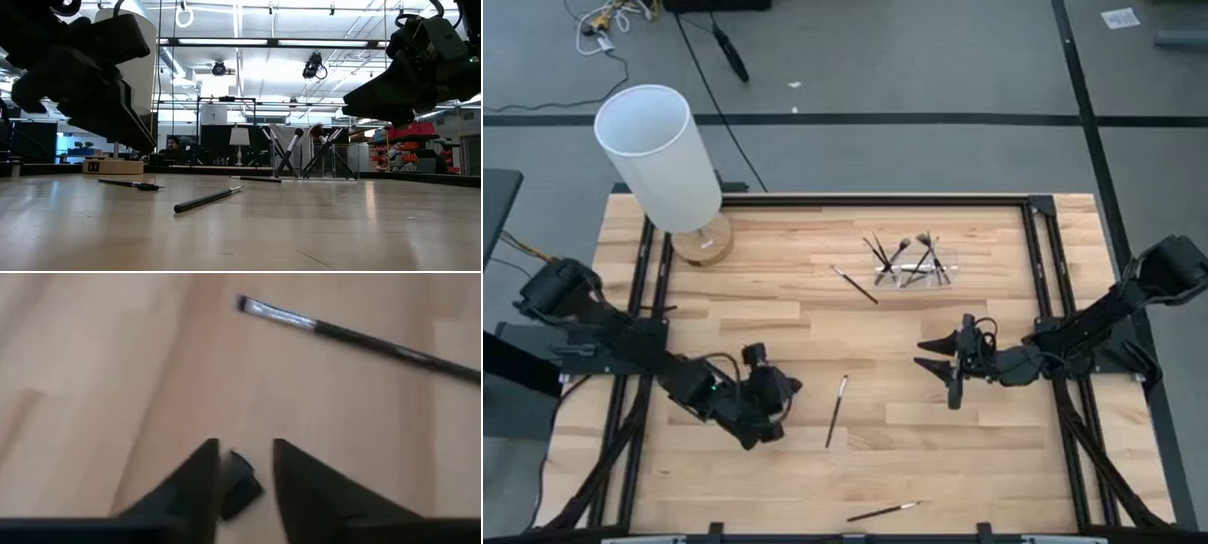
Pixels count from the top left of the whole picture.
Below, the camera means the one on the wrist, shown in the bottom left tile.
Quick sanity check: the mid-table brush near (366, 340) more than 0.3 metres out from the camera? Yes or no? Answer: No
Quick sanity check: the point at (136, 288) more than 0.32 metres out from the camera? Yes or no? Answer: No
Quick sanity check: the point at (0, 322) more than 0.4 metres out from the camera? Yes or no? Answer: No
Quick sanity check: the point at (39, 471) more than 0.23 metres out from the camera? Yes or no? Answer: No
